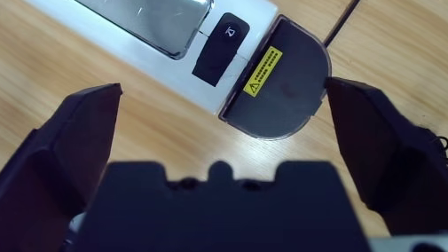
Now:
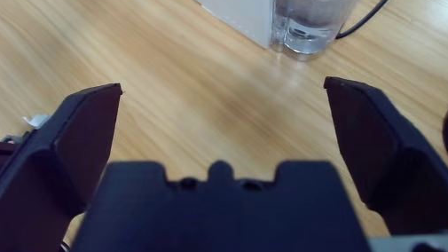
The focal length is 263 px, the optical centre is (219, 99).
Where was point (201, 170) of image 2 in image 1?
hidden
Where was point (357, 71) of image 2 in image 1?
hidden
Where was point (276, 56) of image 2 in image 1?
hidden
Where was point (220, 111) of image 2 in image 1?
[190, 161]
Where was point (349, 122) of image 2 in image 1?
on the gripper
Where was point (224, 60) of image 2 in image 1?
[186, 114]
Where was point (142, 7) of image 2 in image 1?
[91, 63]
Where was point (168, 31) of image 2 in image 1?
[126, 89]
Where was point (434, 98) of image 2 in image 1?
hidden
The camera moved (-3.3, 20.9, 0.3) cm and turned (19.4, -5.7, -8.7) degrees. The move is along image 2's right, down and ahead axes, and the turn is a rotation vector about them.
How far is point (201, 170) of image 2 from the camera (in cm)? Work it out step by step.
In image 1: hidden, so can't triangulate
Depth ~ 34.3 cm
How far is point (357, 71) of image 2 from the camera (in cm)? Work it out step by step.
In image 1: hidden, so can't triangulate
Depth ~ 34.6 cm
